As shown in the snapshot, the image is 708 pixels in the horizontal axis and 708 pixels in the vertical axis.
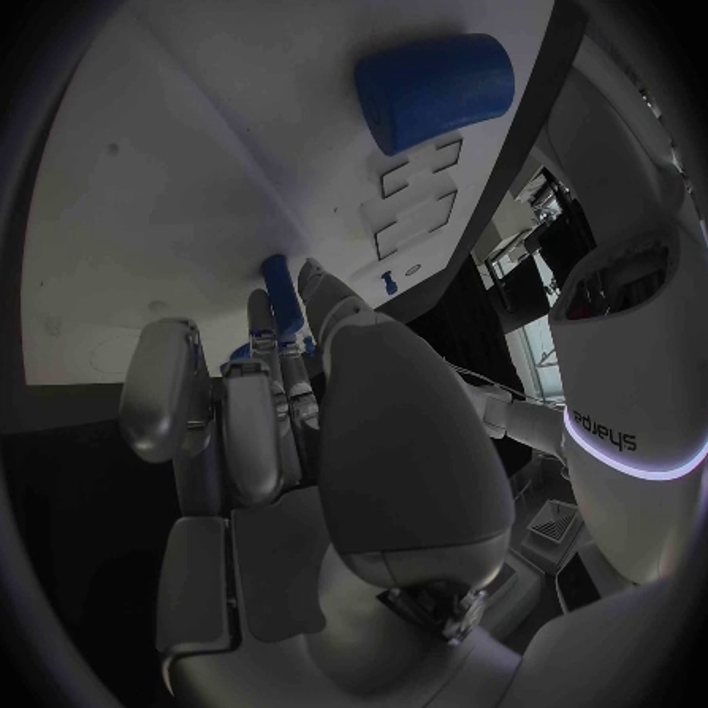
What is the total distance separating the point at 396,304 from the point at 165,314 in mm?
392

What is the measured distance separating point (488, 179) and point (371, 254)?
0.454ft

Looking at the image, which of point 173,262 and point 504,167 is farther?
point 504,167

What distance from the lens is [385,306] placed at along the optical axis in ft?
1.303

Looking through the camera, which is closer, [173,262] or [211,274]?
[173,262]

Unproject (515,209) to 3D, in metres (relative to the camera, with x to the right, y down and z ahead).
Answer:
(1.072, -0.755, 1.059)

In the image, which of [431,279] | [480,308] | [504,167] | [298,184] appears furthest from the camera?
[480,308]

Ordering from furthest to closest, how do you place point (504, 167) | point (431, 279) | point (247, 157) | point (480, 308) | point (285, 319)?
point (480, 308)
point (431, 279)
point (504, 167)
point (285, 319)
point (247, 157)

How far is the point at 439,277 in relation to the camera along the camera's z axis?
40.5 centimetres

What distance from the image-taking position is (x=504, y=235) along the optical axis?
3.583 ft

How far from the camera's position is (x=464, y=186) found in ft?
0.519

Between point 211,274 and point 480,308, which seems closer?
point 211,274

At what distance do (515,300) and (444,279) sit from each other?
129.0 centimetres

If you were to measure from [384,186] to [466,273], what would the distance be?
4.854 feet

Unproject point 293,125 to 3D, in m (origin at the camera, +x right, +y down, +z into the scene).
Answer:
(-0.023, -0.075, 0.066)

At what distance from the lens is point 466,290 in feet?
4.371

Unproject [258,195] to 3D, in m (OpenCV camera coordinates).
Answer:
(-0.040, -0.055, 0.076)

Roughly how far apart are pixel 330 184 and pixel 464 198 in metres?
0.152

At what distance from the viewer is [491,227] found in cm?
111.9

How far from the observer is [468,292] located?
1329mm

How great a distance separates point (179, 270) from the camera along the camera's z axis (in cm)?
8.0

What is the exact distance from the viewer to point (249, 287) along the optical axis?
5.07 inches

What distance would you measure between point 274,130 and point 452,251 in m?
0.302
